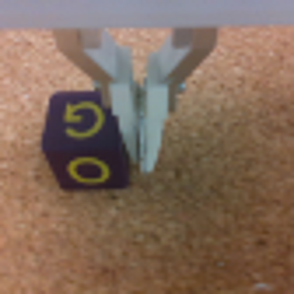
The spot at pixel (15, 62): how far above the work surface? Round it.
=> 0 centimeters
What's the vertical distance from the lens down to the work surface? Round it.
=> 16 centimeters
